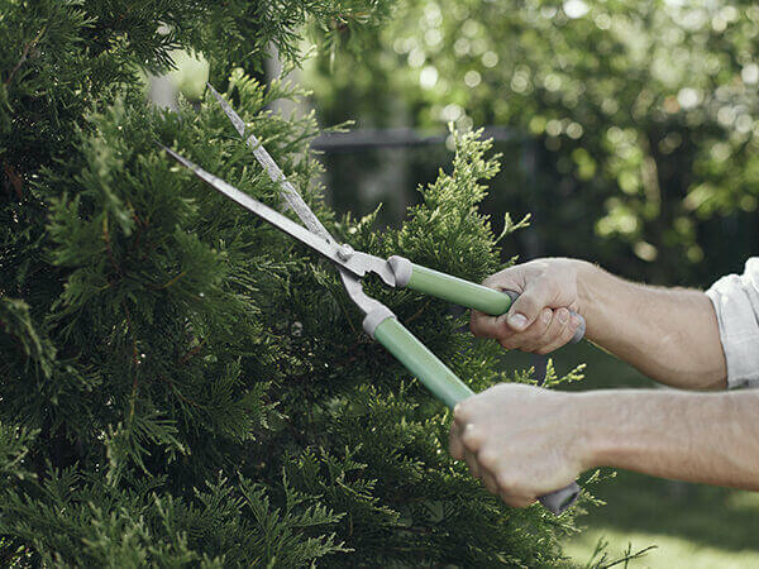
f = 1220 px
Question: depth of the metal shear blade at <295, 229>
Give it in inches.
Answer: 44in.

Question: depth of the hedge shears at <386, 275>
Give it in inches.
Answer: 47in.

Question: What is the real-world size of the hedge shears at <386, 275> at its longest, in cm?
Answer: 51cm.

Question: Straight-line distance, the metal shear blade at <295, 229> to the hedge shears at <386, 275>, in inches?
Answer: 4in.

